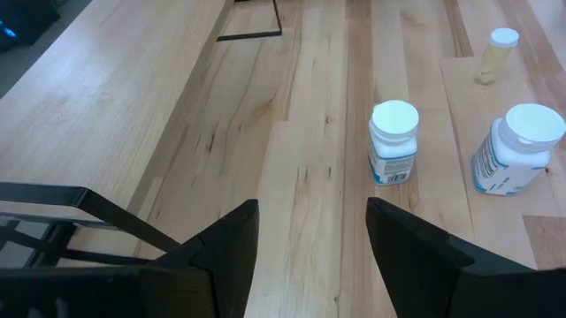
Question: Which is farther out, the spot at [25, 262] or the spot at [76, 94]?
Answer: the spot at [25, 262]

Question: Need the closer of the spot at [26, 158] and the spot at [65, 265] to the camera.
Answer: the spot at [26, 158]

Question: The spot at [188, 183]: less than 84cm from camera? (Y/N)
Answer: Y

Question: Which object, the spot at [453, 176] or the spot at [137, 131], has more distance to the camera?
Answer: the spot at [453, 176]

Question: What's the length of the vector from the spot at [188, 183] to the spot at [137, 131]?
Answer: 15.5cm

